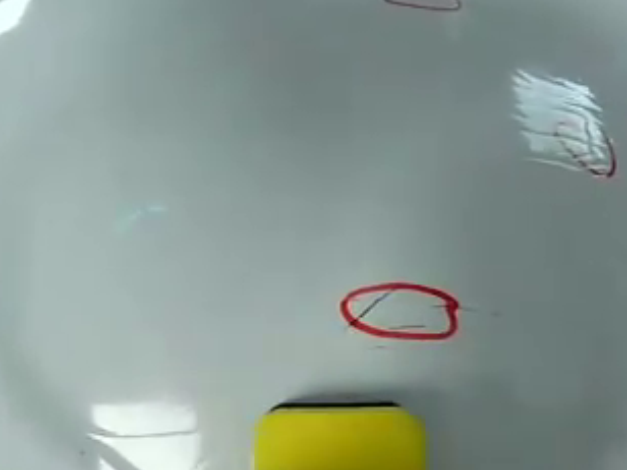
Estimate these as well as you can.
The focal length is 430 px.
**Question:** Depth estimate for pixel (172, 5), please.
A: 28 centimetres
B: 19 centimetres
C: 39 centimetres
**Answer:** B

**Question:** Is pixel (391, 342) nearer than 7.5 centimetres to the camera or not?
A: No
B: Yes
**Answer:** A

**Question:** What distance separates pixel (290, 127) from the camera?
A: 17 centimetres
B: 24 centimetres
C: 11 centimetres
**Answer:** A

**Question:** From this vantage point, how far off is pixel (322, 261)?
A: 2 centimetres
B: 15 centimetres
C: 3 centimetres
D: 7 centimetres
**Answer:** B

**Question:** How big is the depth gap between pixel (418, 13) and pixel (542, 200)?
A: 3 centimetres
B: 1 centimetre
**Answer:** A

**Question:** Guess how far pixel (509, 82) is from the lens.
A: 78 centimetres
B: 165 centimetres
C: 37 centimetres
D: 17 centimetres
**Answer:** D

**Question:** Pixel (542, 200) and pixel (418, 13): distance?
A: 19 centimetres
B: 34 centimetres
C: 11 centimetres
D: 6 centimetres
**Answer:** C

